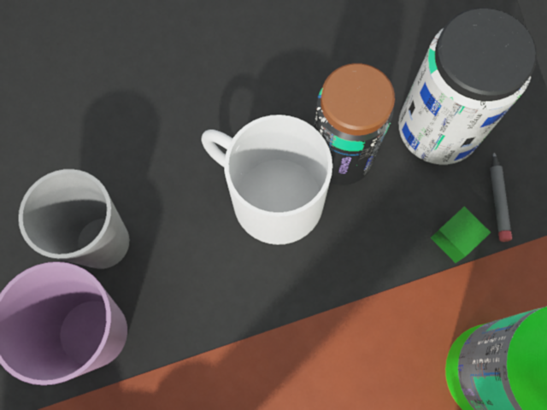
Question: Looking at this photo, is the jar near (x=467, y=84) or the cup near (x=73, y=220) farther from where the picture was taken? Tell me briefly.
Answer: The cup, I'd say.

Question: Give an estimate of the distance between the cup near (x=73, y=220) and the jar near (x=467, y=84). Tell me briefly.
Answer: approx 0.363m

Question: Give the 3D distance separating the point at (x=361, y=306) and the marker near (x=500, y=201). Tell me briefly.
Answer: Somewhere around 0.168m.

